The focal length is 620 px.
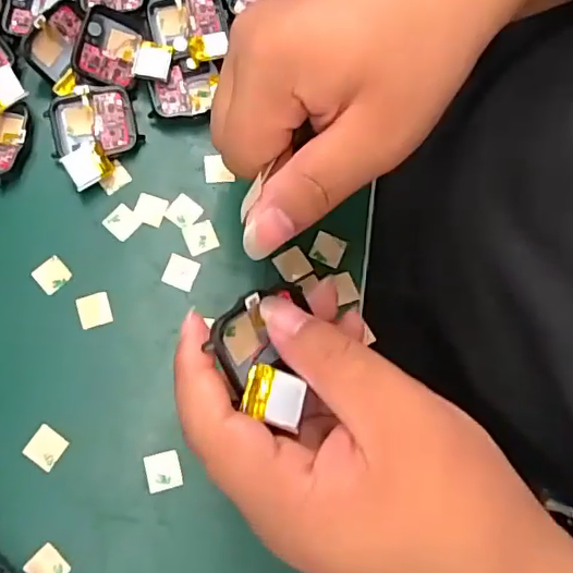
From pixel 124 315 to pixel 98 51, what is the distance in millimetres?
142

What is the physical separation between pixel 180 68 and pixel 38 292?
14.1 cm

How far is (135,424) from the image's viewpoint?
0.288 m

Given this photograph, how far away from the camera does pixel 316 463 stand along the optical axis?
8.57 inches

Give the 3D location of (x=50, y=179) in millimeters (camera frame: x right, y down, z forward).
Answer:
(-125, -57, 307)

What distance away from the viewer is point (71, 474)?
0.916 feet

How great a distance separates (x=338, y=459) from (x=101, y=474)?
0.121 m

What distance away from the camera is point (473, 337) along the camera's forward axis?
0.331 metres

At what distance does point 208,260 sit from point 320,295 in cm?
6.8

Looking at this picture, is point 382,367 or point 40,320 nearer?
point 382,367

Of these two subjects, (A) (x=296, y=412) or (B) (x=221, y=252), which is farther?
(B) (x=221, y=252)

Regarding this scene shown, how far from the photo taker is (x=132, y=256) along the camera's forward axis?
304 millimetres

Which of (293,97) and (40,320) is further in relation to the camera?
(40,320)

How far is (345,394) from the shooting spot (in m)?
0.222

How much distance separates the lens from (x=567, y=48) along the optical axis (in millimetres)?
291

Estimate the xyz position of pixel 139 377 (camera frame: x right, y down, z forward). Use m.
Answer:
(-0.071, 0.043, 0.294)

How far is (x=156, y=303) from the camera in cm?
30.1

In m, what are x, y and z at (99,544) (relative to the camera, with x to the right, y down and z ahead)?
(-0.084, 0.112, 0.275)

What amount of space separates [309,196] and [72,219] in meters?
0.147

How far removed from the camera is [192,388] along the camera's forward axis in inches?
8.66
